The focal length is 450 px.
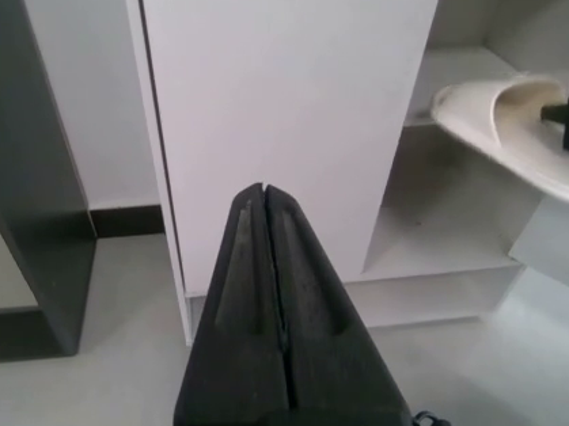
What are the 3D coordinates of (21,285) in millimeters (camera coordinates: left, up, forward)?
(408, -113, 643)

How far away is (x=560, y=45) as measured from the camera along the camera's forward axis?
0.714 metres

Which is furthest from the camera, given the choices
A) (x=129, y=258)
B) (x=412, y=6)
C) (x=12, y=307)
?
(x=129, y=258)

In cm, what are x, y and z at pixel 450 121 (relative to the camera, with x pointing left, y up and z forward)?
(-17.9, 10.0, 51.6)

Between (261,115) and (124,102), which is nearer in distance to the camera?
(261,115)

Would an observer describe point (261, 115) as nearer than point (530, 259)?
Yes

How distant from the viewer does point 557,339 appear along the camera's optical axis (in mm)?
913

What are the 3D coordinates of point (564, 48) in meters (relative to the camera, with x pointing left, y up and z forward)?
(-0.406, 0.242, 0.709)

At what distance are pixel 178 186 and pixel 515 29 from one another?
62.4 cm

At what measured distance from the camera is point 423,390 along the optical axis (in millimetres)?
816

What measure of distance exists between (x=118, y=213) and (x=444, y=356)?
0.733 meters

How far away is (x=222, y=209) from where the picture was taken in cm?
61.1

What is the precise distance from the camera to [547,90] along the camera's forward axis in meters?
0.505

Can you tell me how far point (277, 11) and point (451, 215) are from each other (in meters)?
0.569

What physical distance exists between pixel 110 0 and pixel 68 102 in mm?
210

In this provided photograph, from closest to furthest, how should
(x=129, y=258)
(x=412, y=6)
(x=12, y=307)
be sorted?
1. (x=412, y=6)
2. (x=12, y=307)
3. (x=129, y=258)

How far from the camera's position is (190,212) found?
0.607 meters

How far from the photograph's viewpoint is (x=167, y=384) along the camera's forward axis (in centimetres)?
76.1

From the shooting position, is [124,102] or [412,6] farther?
[124,102]

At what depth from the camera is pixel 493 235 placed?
84.3 cm

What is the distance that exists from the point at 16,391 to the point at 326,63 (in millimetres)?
744

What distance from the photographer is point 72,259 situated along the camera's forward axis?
825 millimetres

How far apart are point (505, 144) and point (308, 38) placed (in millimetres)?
222
